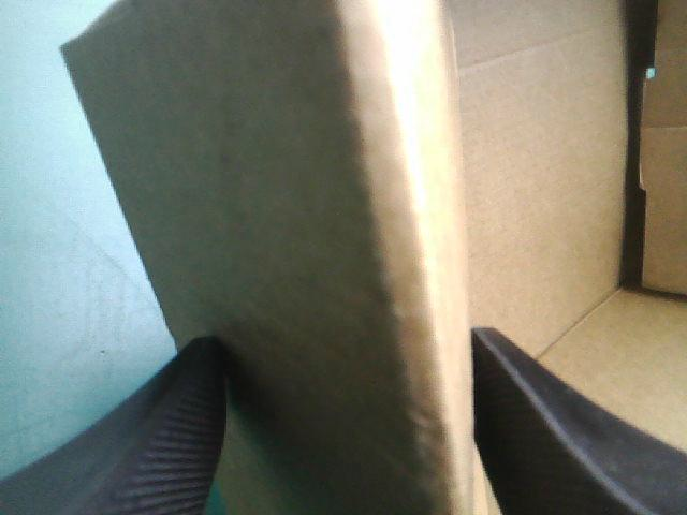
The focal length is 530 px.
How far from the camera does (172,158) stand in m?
0.099

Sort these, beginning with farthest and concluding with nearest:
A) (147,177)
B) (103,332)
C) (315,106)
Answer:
(103,332), (147,177), (315,106)

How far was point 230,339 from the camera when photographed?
0.366 feet

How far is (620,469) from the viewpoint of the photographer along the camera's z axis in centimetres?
6.6

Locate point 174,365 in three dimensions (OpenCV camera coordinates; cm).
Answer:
(-3.1, 2.5, 10.1)

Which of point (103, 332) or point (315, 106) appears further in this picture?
point (103, 332)

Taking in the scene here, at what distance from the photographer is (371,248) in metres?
0.072

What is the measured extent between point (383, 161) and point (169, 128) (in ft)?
0.151

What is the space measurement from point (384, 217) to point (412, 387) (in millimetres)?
27

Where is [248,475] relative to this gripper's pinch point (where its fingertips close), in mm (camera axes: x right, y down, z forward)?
(-24, 30, 15)

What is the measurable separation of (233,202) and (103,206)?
259 millimetres

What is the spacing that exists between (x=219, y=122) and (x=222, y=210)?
0.017 metres

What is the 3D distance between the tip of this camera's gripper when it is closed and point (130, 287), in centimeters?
21.9

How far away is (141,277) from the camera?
30.9 cm

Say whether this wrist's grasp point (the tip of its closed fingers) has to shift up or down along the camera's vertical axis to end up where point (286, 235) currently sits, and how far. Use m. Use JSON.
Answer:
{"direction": "up", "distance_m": 0.031}

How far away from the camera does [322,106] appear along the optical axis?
6.8 centimetres

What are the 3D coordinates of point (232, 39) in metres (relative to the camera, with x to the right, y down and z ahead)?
(-0.015, -0.027, 0.074)

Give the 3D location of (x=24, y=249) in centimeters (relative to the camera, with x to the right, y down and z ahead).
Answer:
(-17.0, 1.0, 28.9)

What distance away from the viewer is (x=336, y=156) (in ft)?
0.228

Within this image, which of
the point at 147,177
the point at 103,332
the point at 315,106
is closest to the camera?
the point at 315,106

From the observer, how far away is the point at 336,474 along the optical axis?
0.333 feet

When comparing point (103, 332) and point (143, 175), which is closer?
point (143, 175)

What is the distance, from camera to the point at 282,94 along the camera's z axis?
0.072m

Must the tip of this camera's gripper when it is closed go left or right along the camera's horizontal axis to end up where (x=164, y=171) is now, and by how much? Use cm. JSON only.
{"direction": "left", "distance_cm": 3.5}

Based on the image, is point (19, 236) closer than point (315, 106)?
No

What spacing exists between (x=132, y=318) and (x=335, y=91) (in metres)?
0.265
